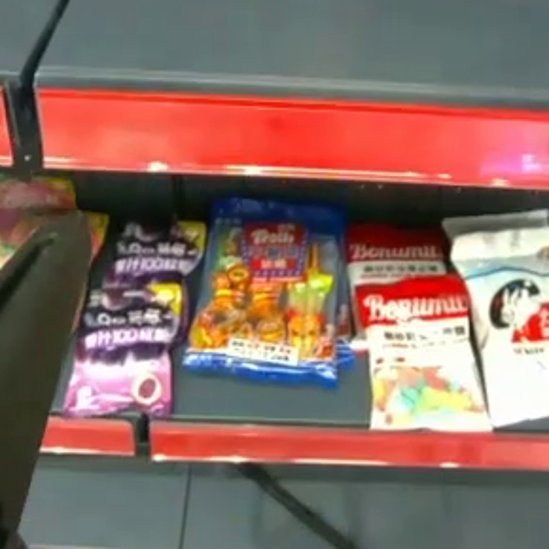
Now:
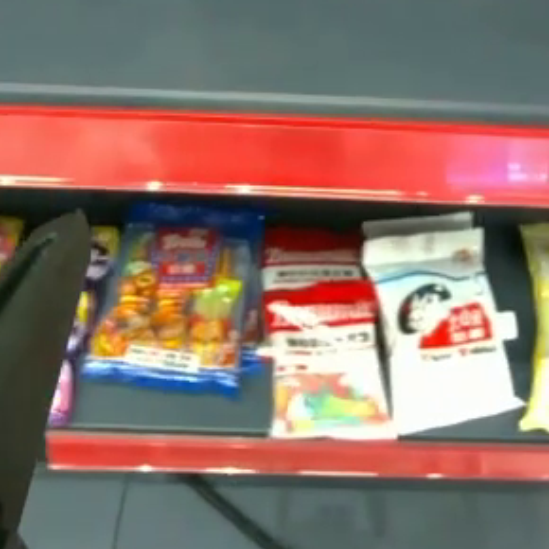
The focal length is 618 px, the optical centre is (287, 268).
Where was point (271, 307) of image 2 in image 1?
[366, 301]
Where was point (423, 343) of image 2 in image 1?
[515, 337]
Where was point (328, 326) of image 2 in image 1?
[423, 320]
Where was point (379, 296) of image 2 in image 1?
[470, 291]
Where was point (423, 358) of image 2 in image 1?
[516, 352]
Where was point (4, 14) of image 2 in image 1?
[191, 9]
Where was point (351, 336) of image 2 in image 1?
[446, 329]
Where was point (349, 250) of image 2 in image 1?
[432, 247]
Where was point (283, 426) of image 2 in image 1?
[382, 418]
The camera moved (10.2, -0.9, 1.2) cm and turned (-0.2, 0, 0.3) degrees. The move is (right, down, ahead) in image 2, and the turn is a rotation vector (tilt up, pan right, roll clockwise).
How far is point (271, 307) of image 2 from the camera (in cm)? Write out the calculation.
In image 1: (366, 301)
Lens distortion: small
Corrected for the turn = (366, 301) rotated by (0.2, 0, -0.3) degrees = (366, 298)
Disparity in x = 366 - 271 = 95 px
Pixels from centre = 366 - 287 = 79 px
Depth = (focal length * move right - pixels from centre * move ahead) / disparity = (618 * 10.2 - 79 * 1.2) / 95 = (6303.6 - 94.8) / 95 = 6208.8 / 95 = 65.4 cm
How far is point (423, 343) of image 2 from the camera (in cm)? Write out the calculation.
In image 1: (515, 337)
Lens distortion: small
Corrected for the turn = (515, 337) rotated by (0.2, 0, -0.3) degrees = (515, 334)
Disparity in x = 515 - 423 = 92 px
Pixels from centre = 515 - 287 = 228 px
Depth = (focal length * move right - pixels from centre * move ahead) / disparity = (618 * 10.2 - 228 * 1.2) / 92 = (6303.6 - 273.6) / 92 = 6030 / 92 = 65.5 cm
